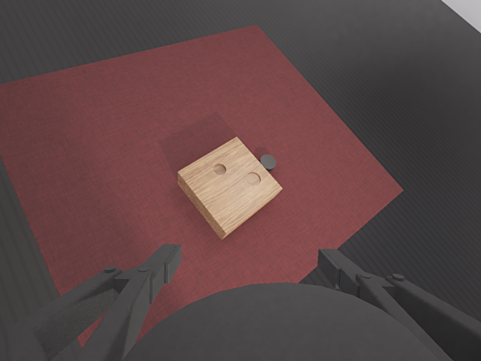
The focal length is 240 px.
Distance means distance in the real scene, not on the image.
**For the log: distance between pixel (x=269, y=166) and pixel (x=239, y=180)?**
approximately 0.111 m

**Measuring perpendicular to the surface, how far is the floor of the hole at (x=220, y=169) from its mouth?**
approximately 0.009 m

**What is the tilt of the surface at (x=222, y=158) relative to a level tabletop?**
approximately 0°

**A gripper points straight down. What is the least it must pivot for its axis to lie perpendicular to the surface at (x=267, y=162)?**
approximately 0°

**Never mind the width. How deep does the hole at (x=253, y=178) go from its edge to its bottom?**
approximately 0.006 m

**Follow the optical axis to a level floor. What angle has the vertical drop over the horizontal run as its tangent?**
approximately 62°

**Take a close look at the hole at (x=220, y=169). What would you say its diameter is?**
approximately 0.026 m

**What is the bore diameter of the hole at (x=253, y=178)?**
approximately 0.032 m

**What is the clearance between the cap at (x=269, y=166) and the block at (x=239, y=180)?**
approximately 0.025 m

